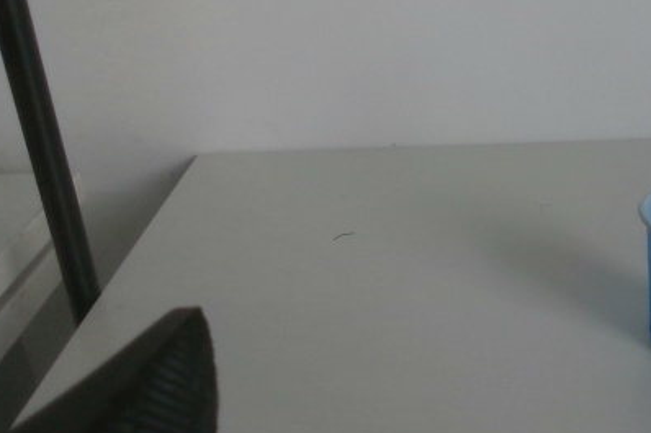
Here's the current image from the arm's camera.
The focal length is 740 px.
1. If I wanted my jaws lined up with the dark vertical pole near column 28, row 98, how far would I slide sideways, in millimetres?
From here, 215mm to the left.
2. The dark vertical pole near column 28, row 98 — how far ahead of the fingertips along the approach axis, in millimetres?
Approx. 288mm.
